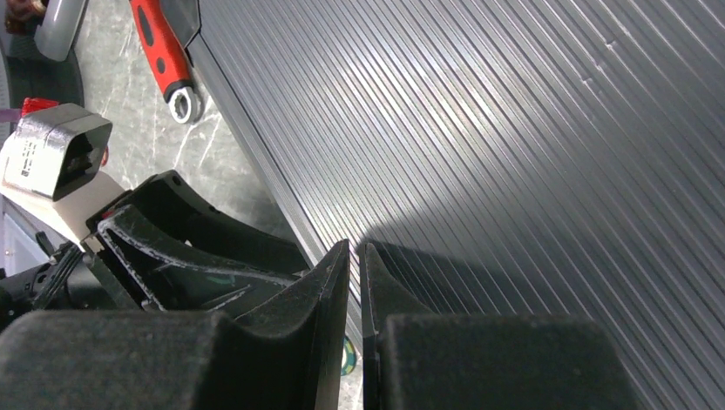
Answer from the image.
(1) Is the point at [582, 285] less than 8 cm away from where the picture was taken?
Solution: no
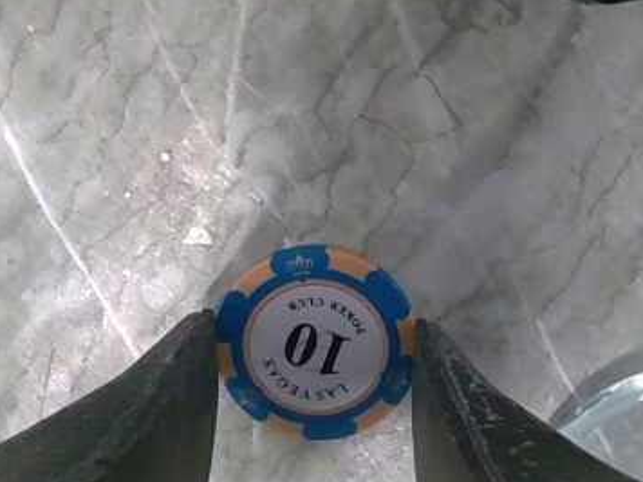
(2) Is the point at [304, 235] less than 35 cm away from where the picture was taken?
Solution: yes
